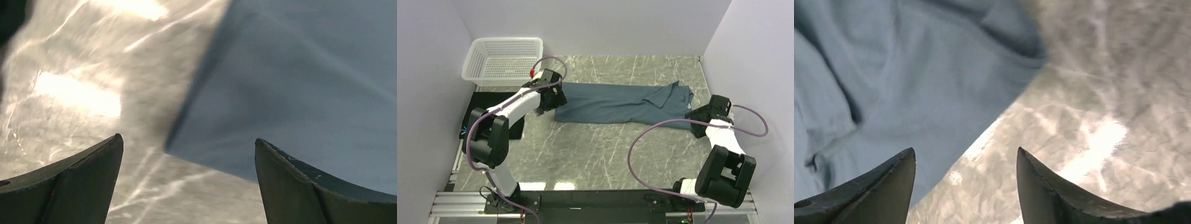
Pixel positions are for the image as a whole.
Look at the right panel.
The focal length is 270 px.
How far is it, along the gripper's heading, from the fingertips to the shirt at x=886, y=75?
85 mm or so.
Which side of the fingers is the shirt at x=886, y=75 on, and how far over?
Roughly 65 mm to the left for the shirt at x=886, y=75.
